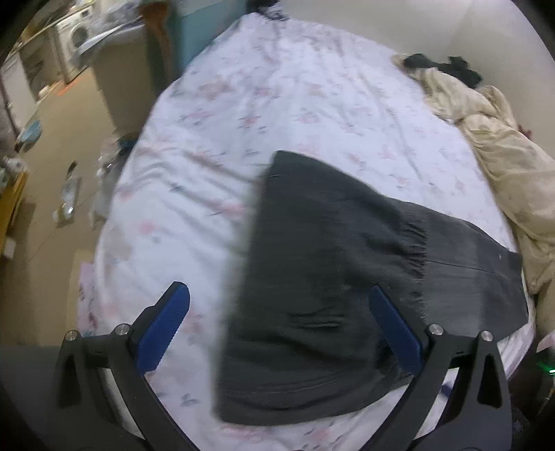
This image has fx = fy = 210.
Where in the image can you see the dark grey pants? x=312, y=278
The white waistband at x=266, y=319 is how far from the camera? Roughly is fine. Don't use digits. no white waistband visible
Find a floral bedsheet and give the pixel. x=243, y=104
